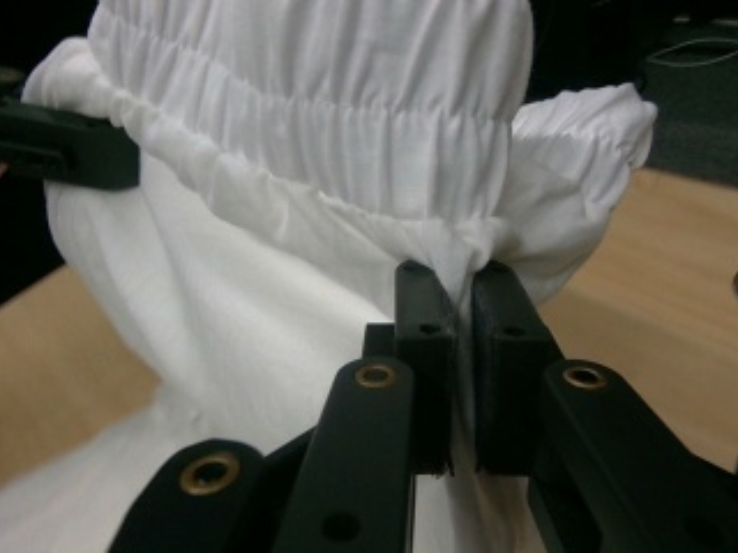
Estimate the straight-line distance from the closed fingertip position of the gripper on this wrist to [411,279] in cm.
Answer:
1.9

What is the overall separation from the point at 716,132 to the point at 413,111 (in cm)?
163.5

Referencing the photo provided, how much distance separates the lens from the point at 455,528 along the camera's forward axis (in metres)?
0.086

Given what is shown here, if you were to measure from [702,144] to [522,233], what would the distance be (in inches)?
61.43

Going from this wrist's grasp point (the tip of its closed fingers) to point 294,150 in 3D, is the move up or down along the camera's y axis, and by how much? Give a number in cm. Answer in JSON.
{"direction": "up", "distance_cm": 3.5}

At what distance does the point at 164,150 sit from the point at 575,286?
27.7 cm

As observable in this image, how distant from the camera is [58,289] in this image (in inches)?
20.18

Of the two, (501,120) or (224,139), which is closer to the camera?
(501,120)

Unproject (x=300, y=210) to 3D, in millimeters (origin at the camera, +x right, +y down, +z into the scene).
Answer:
(-16, -16, 124)

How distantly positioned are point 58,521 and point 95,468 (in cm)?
3.4

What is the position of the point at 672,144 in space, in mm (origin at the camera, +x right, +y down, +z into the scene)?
(867, -379, 1371)

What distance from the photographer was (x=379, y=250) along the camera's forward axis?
114 millimetres

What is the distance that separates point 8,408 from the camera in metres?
0.406

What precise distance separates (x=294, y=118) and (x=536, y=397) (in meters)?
0.076

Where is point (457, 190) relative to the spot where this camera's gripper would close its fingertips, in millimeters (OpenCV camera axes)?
(2, -24, -12)

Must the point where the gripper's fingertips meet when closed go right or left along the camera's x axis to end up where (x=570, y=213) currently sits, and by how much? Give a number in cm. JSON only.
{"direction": "right", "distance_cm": 3.0}

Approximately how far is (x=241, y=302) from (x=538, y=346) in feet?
0.292

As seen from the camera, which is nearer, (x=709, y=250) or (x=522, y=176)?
(x=522, y=176)

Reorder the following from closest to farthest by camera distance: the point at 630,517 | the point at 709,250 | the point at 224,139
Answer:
1. the point at 630,517
2. the point at 224,139
3. the point at 709,250

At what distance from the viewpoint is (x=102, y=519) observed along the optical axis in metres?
0.310

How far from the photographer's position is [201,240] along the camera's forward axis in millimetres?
154

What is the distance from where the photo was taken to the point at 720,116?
1.396m

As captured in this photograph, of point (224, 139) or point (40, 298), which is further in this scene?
point (40, 298)

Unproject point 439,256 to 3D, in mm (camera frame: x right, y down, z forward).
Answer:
(14, -4, 100)

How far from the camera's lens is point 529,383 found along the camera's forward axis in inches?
2.97

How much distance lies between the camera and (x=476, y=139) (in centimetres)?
9.6

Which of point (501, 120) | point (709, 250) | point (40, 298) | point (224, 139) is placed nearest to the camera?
point (501, 120)
